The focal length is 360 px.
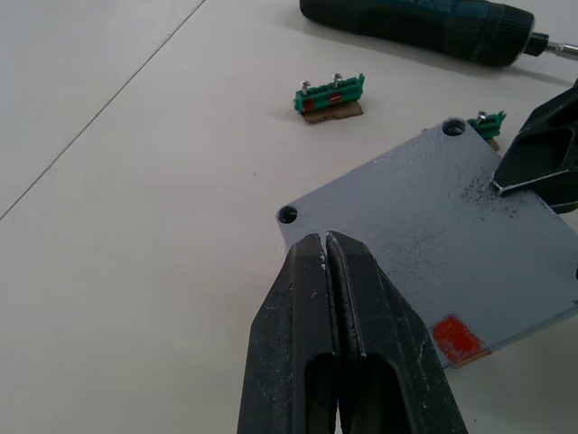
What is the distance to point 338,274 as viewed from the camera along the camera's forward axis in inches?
2.94

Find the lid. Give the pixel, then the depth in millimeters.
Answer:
(425, 235), 112 millimeters

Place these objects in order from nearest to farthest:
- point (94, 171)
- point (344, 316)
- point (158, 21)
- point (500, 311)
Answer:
point (344, 316)
point (500, 311)
point (94, 171)
point (158, 21)

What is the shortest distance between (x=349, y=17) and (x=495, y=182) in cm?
20.7

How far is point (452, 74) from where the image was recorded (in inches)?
10.35

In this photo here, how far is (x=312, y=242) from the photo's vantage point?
89mm

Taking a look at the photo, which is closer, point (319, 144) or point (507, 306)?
point (507, 306)

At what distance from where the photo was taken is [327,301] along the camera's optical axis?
0.218 ft

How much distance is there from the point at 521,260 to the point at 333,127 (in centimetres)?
15.5

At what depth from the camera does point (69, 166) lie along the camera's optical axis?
0.710ft

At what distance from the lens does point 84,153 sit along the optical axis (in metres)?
0.222

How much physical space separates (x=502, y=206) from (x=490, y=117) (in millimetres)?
127

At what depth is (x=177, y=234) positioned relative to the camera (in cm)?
19.1

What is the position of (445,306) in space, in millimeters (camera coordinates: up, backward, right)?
(-26, -102, 45)

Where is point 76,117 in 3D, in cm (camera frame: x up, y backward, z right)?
(6.7, -23.8, -14.4)

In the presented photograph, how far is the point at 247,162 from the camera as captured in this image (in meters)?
0.219

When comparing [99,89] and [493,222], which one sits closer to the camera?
[493,222]

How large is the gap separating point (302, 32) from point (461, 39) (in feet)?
0.398
